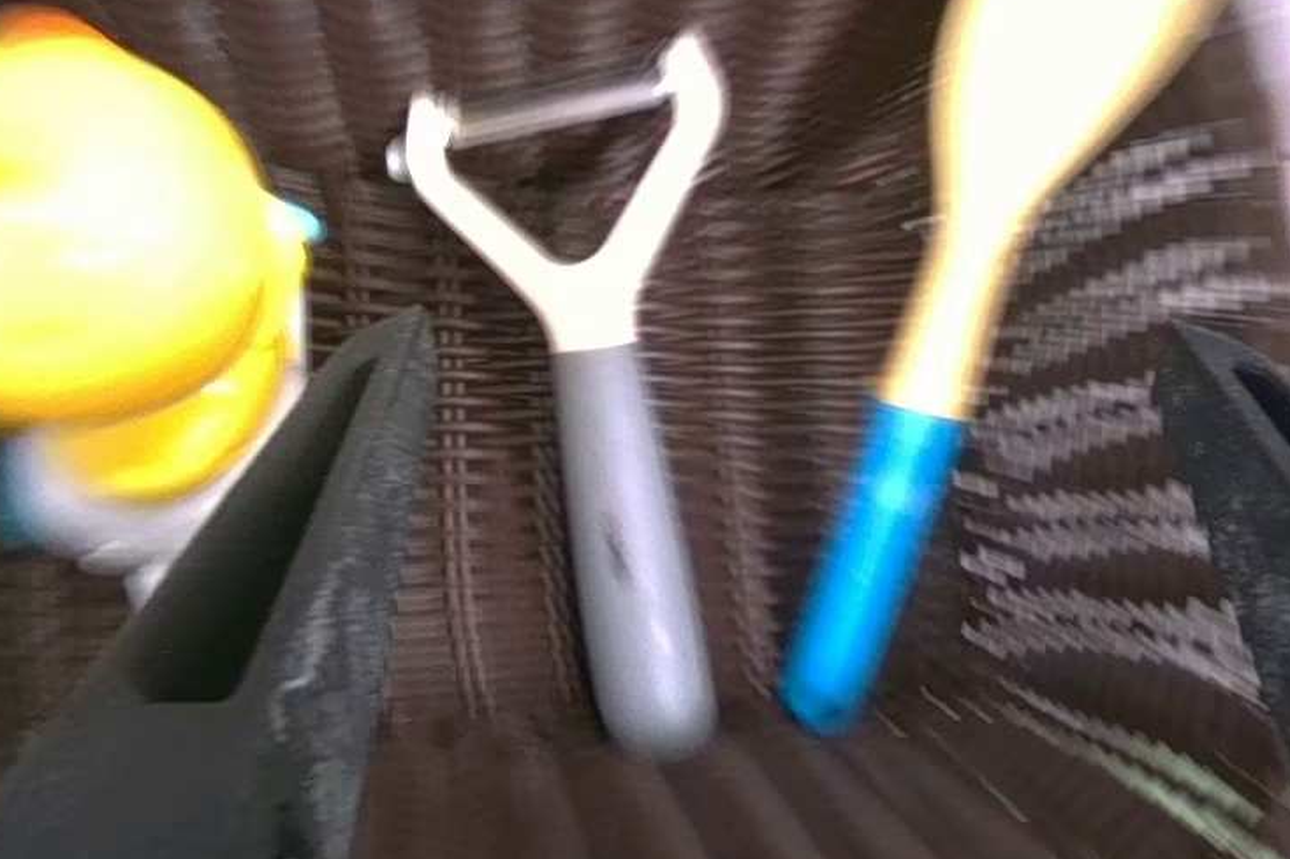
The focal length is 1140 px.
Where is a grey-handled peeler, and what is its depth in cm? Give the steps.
Position in the image: (632, 564)
Endpoints: (547, 89), (701, 743)
Size in the image = sqrt((701 - 547)^2 + (743 - 89)^2) = 672 px
Physical size: about 15.0 cm
Depth = focal length * physical size / size in the image = 1140 * 15.0 / 672 = 25.4 cm
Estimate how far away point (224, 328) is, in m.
0.17
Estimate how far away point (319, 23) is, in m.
0.23
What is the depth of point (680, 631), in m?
0.25
